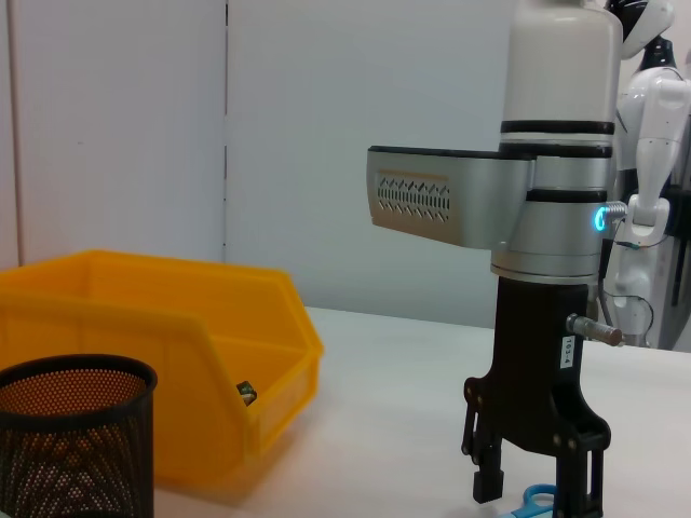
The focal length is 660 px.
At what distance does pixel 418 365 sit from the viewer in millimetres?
673

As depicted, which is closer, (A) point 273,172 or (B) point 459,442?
(B) point 459,442

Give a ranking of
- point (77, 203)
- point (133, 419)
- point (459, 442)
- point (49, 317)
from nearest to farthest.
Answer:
point (133, 419) → point (49, 317) → point (459, 442) → point (77, 203)

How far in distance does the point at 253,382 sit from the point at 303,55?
487 millimetres

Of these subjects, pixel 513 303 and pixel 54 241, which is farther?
pixel 54 241

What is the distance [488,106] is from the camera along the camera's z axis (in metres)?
0.820

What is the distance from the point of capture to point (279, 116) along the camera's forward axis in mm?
876

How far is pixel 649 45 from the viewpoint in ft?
6.196

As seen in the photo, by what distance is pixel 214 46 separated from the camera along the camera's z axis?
2.742 ft

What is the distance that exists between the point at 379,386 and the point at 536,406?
0.285m

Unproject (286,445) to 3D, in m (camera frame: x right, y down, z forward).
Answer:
(-0.038, 0.137, 0.495)

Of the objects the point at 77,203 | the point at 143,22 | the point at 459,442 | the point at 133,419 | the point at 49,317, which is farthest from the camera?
the point at 143,22

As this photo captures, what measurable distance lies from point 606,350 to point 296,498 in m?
0.461

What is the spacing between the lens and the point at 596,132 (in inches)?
12.10

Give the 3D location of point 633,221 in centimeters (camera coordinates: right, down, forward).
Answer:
(80.1, -11.0, 180.0)

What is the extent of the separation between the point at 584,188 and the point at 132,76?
490 millimetres

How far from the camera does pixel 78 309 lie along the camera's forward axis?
0.418 meters

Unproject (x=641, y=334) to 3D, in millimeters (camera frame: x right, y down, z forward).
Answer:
(806, 190, 1761)

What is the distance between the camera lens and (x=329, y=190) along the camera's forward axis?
0.880m

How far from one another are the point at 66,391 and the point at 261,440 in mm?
123

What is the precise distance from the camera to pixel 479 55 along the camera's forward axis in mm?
809

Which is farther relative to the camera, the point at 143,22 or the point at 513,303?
the point at 143,22

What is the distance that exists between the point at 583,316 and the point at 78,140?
0.448 metres
